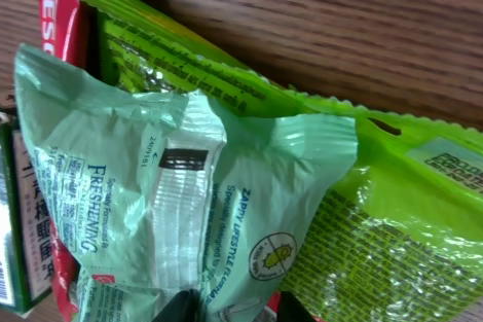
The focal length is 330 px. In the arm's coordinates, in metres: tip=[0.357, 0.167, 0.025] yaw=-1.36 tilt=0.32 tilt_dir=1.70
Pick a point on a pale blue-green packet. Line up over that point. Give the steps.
Pale blue-green packet: pixel (96, 128)
Spot straight below the gripper: (234, 306)
Gap right in the picture ≈ -0.038 m
Gap up in the picture ≈ 0.049 m
Picture right, in the arm's axes = (cos(yaw), sin(yaw)) = (cos(-1.36), sin(-1.36)) = (0.209, -0.978)
Picture up, in the arm's axes = (-sin(yaw), cos(yaw)) = (0.978, 0.209)
Move = gap right * picture right + gap up * picture up = -0.038 * (0.209, -0.978) + 0.049 * (0.978, 0.209) = (0.040, 0.047) m
Target = tip + move = (0.357, 0.167) + (0.040, 0.047) = (0.397, 0.214) m
Length of the move = sqrt(0.040^2 + 0.047^2) = 0.062 m
Lined up before moving (within 0.02 m)? 0.062 >= 0.02, so no
